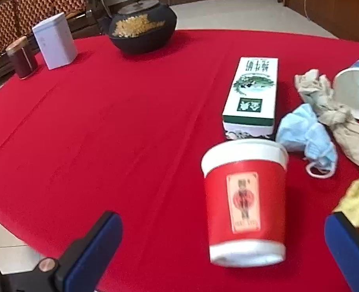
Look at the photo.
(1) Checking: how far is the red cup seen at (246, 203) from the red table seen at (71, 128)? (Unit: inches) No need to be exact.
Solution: 11
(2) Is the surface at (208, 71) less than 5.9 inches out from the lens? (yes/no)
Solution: no
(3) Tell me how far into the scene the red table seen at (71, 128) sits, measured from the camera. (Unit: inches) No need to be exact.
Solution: 13
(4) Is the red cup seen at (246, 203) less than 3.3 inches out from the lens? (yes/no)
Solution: no
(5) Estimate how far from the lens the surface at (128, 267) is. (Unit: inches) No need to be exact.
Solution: 7
